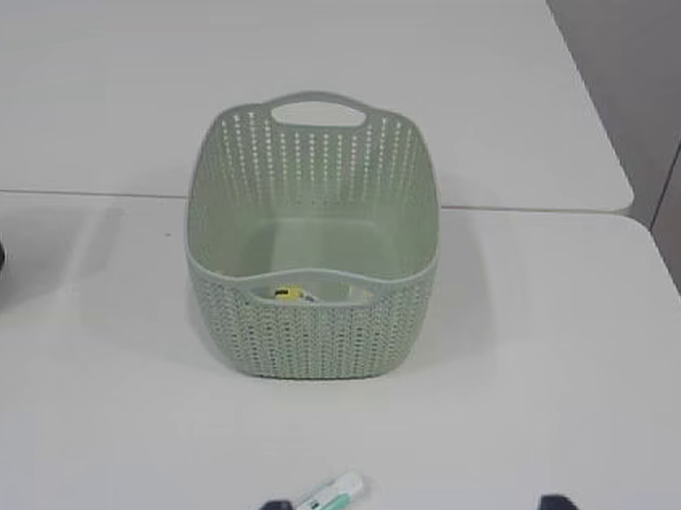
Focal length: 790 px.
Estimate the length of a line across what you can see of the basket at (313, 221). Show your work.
Actual size ≈ 15.7 cm
Opposite edges: (187, 234), (437, 234)
Apparent size = 437 - 187 = 250 px
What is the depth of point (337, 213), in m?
0.629
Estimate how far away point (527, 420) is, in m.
0.496
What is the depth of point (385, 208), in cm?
61.7
